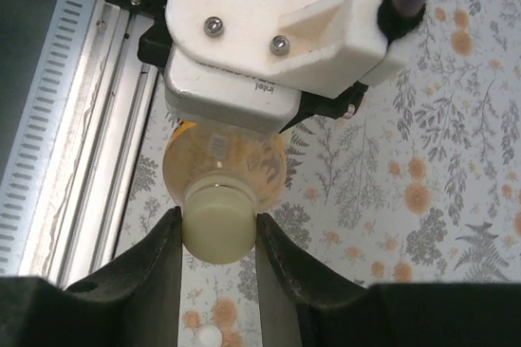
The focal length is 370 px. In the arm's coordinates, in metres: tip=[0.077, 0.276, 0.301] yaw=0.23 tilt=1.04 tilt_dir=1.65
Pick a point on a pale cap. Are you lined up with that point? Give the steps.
Pale cap: pixel (217, 221)
Spot straight below the gripper: (221, 219)
Error right in the picture ≈ -0.003 m
Error up in the picture ≈ -0.001 m
Picture right, in the arm's axes = (cos(yaw), sin(yaw)) = (cos(0.23), sin(0.23)) = (0.974, 0.228)
Picture up, in the arm's axes = (-sin(yaw), cos(yaw)) = (-0.228, 0.974)
Move = error right × picture right + error up × picture up = -0.003 × (0.974, 0.228) + (-0.001) × (-0.228, 0.974) = (-0.003, -0.002) m
Target = tip + move = (0.077, 0.276) + (-0.003, -0.002) = (0.074, 0.274) m
Distance to move = √((-0.003)² + (-0.002)²) = 0.004 m
Lined up (within 0.02 m)? 0.004 < 0.02, so yes
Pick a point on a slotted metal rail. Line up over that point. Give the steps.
Slotted metal rail: pixel (33, 140)
Spot straight below the gripper: (221, 219)
Error right in the picture ≈ -0.141 m
Error up in the picture ≈ 0.092 m
Picture right, in the arm's axes = (cos(yaw), sin(yaw)) = (cos(0.23), sin(0.23)) = (0.974, 0.228)
Picture up, in the arm's axes = (-sin(yaw), cos(yaw)) = (-0.228, 0.974)
Move = error right × picture right + error up × picture up = -0.141 × (0.974, 0.228) + 0.092 × (-0.228, 0.974) = (-0.158, 0.057) m
Target = tip + move = (0.077, 0.276) + (-0.158, 0.057) = (-0.081, 0.333) m
Distance to move = √((-0.158)² + 0.057²) = 0.168 m
Lined up already (within 0.02 m)? 0.168 ≥ 0.02, so no
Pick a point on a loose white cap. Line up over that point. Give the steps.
Loose white cap: pixel (208, 337)
Spot straight below the gripper: (221, 219)
Error right in the picture ≈ 0.058 m, after correcting for the viewing angle (in raw pixels, the point is left of the landing spot)
Error up in the picture ≈ -0.126 m
Picture right, in the arm's axes = (cos(yaw), sin(yaw)) = (cos(0.23), sin(0.23)) = (0.974, 0.228)
Picture up, in the arm's axes = (-sin(yaw), cos(yaw)) = (-0.228, 0.974)
Move = error right × picture right + error up × picture up = 0.058 × (0.974, 0.228) + (-0.126) × (-0.228, 0.974) = (0.085, -0.110) m
Target = tip + move = (0.077, 0.276) + (0.085, -0.110) = (0.162, 0.166) m
Distance to move = √(0.085² + (-0.110)²) = 0.139 m
Lined up already (within 0.02 m)? 0.139 ≥ 0.02, so no
